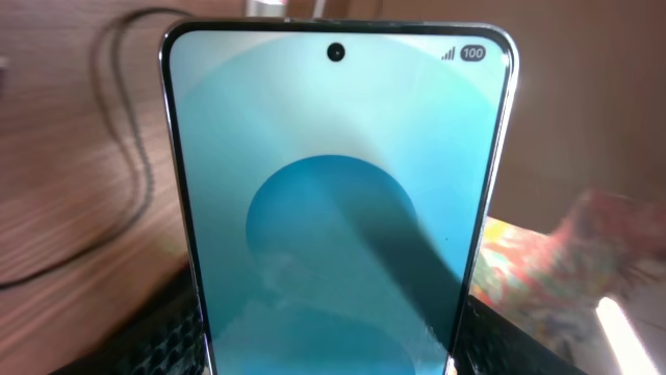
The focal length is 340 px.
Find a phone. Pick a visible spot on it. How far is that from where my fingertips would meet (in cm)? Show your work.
Where the fingertips would meet: pixel (330, 308), depth ≈ 9.5 cm
Phone: pixel (338, 116), depth ≈ 7.2 cm
Ahead = object depth - fingertip depth = 7.2 - 9.5 = -2.3 cm
Right of the fingertips ≈ 0.2 cm
Down from the fingertips ≈ -4.9 cm
Straight-line distance = √(ahead² + right² + down²) = √((-2.3)² + 0.2² + (-4.9)²) = 5.4 cm
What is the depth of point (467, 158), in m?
0.07
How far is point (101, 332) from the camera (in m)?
0.37
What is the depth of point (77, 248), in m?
0.30
